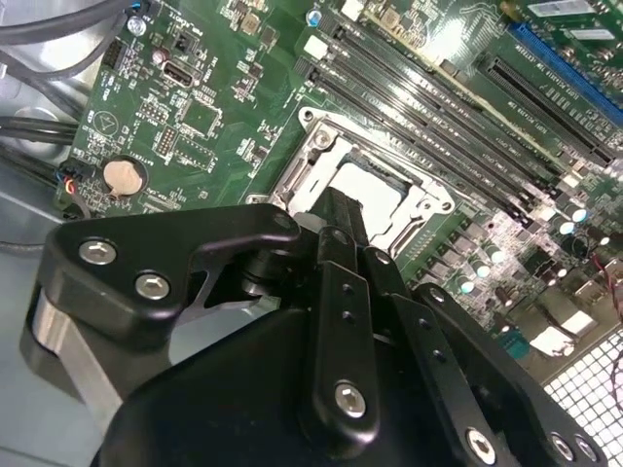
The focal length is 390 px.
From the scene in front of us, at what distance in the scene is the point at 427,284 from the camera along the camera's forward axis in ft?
0.405

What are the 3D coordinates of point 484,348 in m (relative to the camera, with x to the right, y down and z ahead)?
(0.046, 0.031, 0.100)

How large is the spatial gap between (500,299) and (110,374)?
0.244 meters

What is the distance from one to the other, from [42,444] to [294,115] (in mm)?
172

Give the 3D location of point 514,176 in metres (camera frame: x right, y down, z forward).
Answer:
(0.115, -0.031, 0.214)

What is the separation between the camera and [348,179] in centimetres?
20.7

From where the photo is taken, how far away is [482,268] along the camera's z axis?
0.772 feet

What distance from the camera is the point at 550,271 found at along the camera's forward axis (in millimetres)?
238

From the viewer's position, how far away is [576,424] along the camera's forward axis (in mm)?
85

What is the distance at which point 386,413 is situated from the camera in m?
0.071

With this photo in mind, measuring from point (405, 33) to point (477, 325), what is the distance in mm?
140

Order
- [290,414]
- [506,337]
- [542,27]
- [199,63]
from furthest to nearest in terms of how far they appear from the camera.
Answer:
[506,337] > [199,63] > [542,27] > [290,414]

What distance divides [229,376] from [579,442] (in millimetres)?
74

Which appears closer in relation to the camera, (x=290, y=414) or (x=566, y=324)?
(x=290, y=414)

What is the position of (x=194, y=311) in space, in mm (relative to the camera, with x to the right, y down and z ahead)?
(-29, 20, 97)

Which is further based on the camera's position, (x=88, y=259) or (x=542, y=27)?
(x=542, y=27)

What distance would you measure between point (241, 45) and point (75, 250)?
0.483ft

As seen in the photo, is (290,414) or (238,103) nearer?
(290,414)

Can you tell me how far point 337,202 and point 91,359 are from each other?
104 millimetres

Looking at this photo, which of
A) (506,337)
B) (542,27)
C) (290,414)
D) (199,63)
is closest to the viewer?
(290,414)

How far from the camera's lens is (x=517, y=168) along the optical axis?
0.210 meters

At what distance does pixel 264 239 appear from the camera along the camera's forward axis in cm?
10.3

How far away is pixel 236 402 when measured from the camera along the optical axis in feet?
0.201
